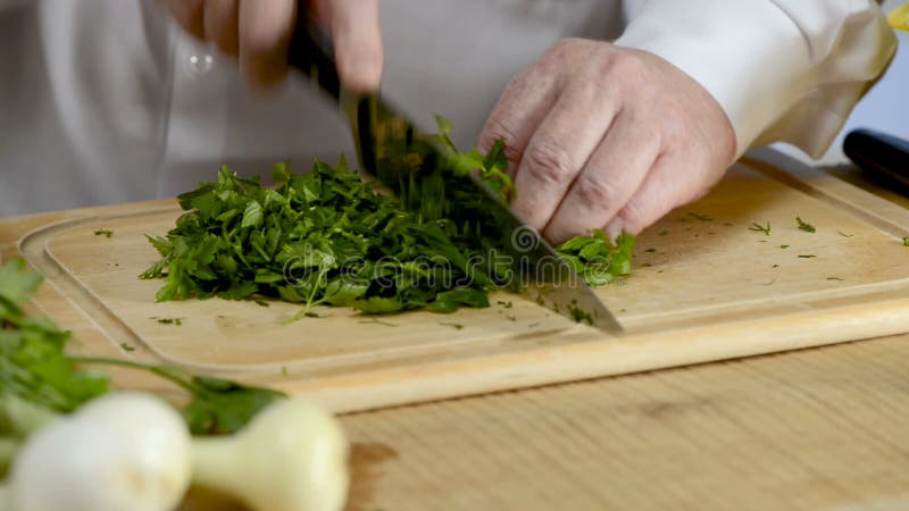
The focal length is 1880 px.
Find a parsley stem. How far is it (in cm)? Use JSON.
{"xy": [144, 367], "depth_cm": 65.9}
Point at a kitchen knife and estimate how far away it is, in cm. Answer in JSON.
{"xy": [448, 189], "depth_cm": 82.8}
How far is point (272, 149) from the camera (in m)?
1.09
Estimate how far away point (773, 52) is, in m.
0.96
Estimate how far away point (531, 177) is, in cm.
84.2
